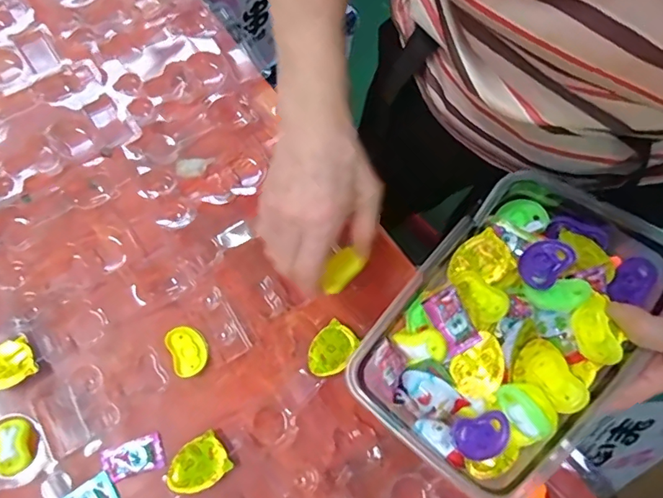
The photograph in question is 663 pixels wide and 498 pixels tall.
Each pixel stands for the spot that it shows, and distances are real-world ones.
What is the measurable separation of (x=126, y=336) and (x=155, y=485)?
0.444ft

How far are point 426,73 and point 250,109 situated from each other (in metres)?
0.21

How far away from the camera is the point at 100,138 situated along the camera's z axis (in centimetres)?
51.4

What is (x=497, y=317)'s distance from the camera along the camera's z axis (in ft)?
1.29

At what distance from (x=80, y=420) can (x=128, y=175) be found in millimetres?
246

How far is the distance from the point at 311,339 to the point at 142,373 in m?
0.16

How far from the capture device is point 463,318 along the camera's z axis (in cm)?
39.6

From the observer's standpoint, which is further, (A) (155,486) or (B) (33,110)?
(B) (33,110)

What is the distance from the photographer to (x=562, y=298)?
15.10 inches

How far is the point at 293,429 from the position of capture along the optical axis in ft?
1.41

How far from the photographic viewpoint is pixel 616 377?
0.36 meters

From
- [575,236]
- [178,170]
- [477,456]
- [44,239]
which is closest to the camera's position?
[477,456]

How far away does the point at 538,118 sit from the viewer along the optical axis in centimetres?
32.6

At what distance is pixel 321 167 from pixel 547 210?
0.686 ft

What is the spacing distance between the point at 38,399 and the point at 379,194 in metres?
0.35

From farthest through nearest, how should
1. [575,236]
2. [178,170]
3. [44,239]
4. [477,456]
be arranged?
[178,170], [44,239], [575,236], [477,456]

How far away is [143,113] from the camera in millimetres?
531

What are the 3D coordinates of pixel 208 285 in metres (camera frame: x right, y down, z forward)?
(-0.123, 0.037, 0.481)

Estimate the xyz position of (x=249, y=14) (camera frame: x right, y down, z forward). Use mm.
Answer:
(-157, -444, 922)

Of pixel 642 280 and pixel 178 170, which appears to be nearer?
pixel 642 280

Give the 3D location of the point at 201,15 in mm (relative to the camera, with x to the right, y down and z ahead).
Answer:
(-158, -282, 583)

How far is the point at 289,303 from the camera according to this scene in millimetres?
486
